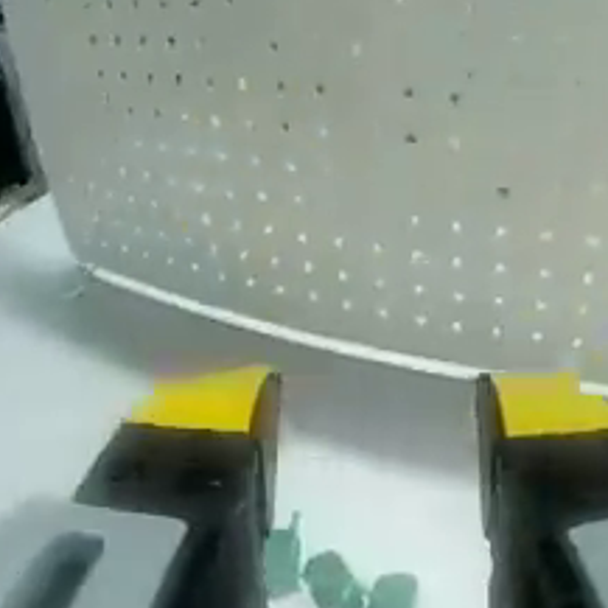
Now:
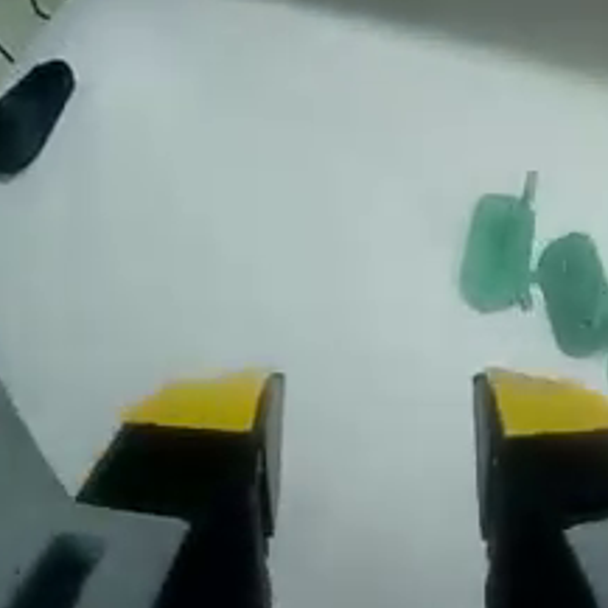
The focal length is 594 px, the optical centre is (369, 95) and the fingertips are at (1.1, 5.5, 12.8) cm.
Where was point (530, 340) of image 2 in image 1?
out of view
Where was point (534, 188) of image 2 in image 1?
[299, 523]
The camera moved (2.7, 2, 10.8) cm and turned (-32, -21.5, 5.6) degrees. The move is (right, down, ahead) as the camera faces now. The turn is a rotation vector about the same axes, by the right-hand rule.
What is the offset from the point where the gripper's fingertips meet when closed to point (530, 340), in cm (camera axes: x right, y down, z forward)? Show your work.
Same point in image 1: out of view, so can't triangulate
Depth by eye ≈ 19.2 cm
Right of the camera ≈ 5.7 cm
Down from the camera ≈ 8.7 cm
Offset = (right, down, depth) − fingertips = (5.7, 8.7, 19.2) − (1.1, 5.5, 12.8) = (4.6, 3.2, 6.4) cm
Between the fingers? no
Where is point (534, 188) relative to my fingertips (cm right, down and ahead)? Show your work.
Same point in image 1: (299, 523)
Lens distortion: too large to triangulate
Depth by eye ≈ 22.9 cm
Right of the camera ≈ 6.6 cm
Down from the camera ≈ 3.7 cm
Offset = (right, down, depth) − fingertips = (6.6, 3.7, 22.9) − (1.1, 5.5, 12.8) = (5.5, -1.8, 10.1) cm
Between the fingers? no
